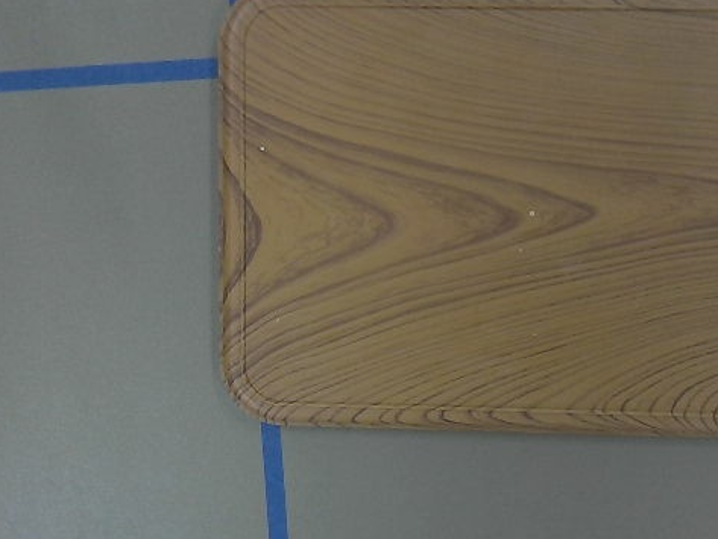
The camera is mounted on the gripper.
- Straight-line distance, point column 22, row 43 to point column 527, row 377, in millimetres?
= 303
- Straight-line distance, point column 682, row 466 to point column 343, row 336, in millimetres?
= 184
- Straight-line distance, point column 515, row 460 to point column 708, row 152, in millimetres?
= 179
- For this image, determine the depth of point column 682, row 466. Give it in millimetres.
= 353
